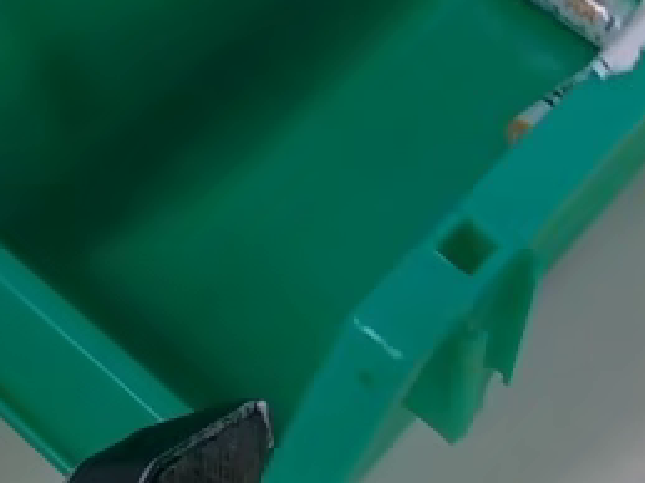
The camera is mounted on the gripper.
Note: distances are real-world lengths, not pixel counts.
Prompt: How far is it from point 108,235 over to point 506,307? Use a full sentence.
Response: Taking depth into account, point 108,235 and point 506,307 are 10.4 cm apart.

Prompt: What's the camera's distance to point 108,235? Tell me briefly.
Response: Along the camera's viewing axis, point 108,235 is 23.7 cm out.

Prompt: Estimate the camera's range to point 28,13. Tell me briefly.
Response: Point 28,13 lies at roughly 21.7 cm from the camera.

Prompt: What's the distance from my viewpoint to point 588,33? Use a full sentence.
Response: From the viewpoint of this photo, point 588,33 is 26.3 cm away.

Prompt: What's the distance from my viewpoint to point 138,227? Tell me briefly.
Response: The camera is separated from point 138,227 by 23.8 cm.

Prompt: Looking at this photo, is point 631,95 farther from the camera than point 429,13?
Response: No.

